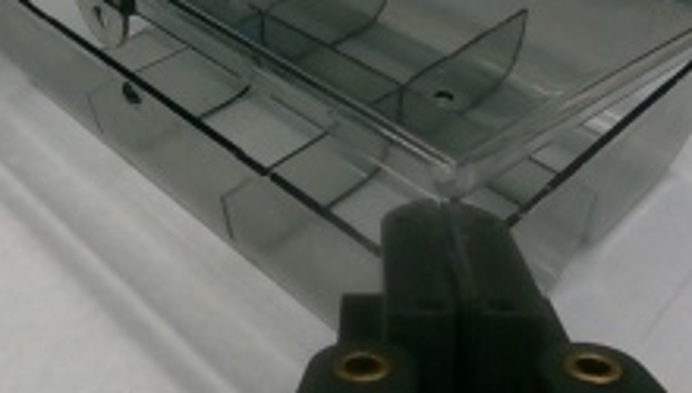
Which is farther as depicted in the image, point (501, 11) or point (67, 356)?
point (501, 11)

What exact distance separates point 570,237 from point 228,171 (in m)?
0.078

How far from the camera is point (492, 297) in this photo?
0.075 metres

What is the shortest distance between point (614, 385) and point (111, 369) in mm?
123

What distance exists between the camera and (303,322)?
0.531 feet

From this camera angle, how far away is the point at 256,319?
16.4 centimetres

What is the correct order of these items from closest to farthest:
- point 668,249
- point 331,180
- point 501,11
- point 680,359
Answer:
point 680,359, point 668,249, point 331,180, point 501,11

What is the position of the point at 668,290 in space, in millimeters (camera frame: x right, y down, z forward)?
(81, 24, 165)

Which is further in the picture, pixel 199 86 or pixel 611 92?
pixel 199 86

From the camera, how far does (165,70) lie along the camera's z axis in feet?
0.786

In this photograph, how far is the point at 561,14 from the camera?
0.671ft

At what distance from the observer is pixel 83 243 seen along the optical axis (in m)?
0.184

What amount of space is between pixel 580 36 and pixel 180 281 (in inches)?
5.26

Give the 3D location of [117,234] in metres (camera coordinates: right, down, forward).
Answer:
(-0.061, 0.010, 0.186)

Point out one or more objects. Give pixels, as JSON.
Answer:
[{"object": "box", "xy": [347, 83]}]

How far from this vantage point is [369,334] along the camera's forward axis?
8.0 centimetres

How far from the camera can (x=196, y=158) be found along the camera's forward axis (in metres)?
0.154

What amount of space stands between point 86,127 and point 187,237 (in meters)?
0.057
